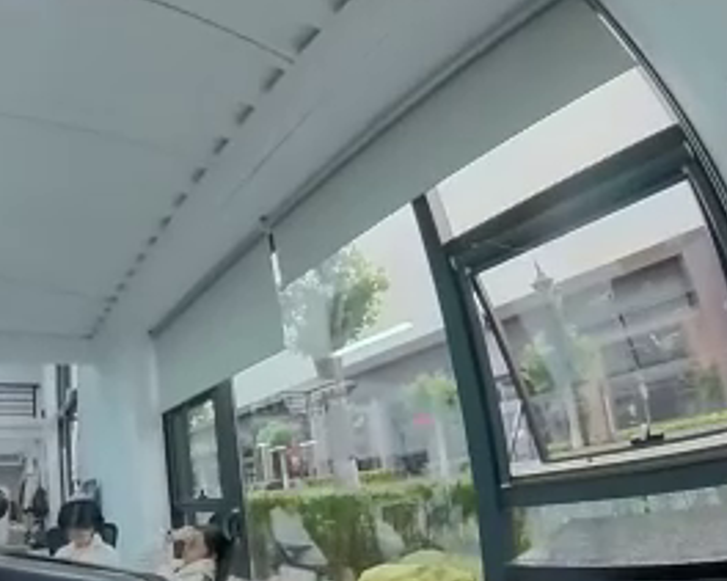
the spot at pixel [285, 345] range from camera ... 6.8 feet
the spot at pixel [70, 191] range from camera ... 6.6 feet
the spot at pixel [587, 260] range from camera ... 4.7 feet
the spot at pixel [17, 210] range from camera ... 6.4 feet
the spot at pixel [340, 86] range from camera ... 5.7 feet
the spot at pixel [227, 268] range from camera ... 8.5 feet
